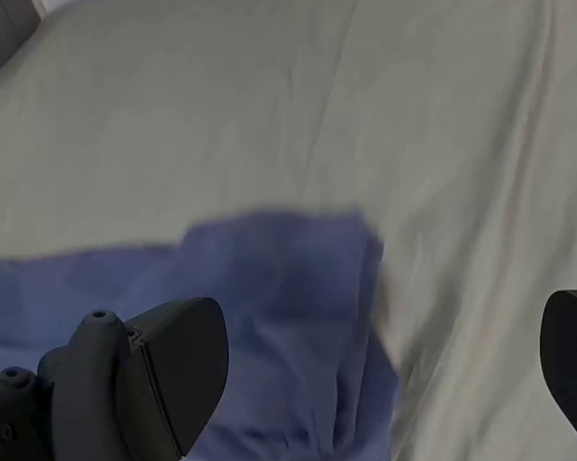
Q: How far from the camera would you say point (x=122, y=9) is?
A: About 0.756 m.
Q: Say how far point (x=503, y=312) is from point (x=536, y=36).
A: About 0.385 m.
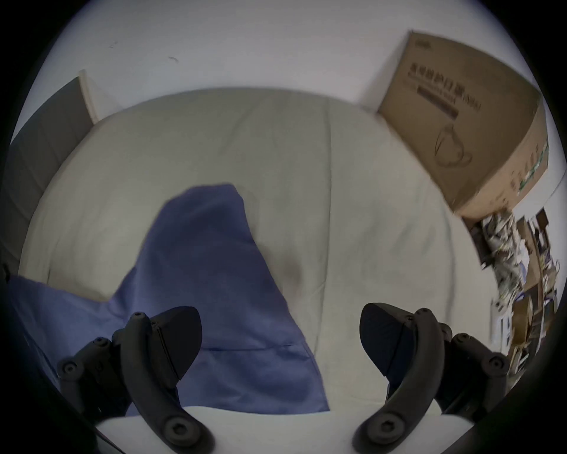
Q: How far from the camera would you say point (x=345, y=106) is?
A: About 0.453 m.
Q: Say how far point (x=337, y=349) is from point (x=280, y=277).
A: About 0.092 m.
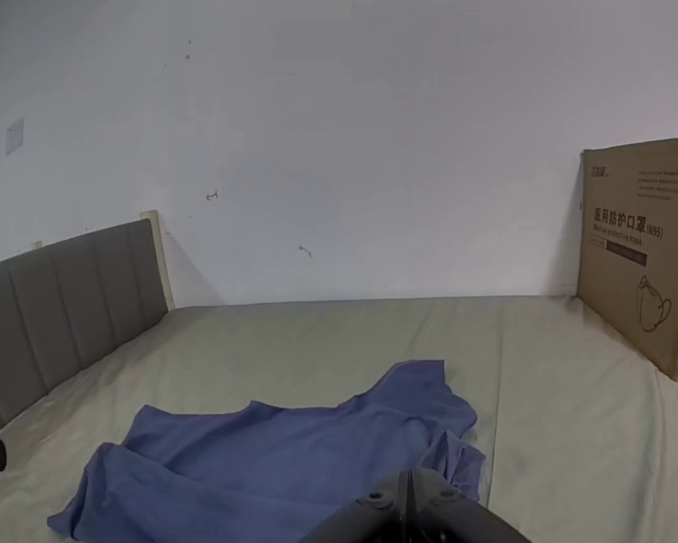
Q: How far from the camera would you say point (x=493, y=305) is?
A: About 0.983 m.
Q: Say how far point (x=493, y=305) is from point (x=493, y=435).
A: About 0.603 m.
